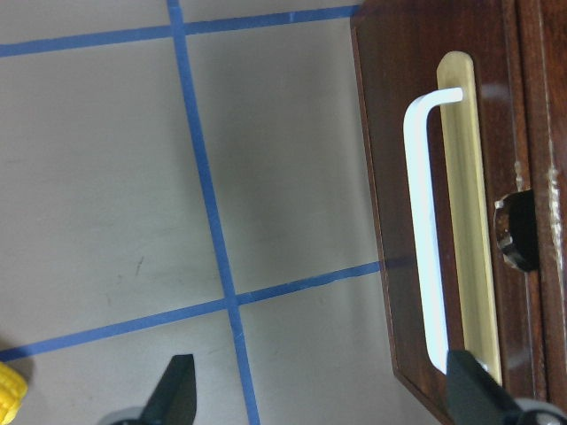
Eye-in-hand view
[request] Current distance from fingertips to the white handle, in centimetres?
[reply] 14.0 cm
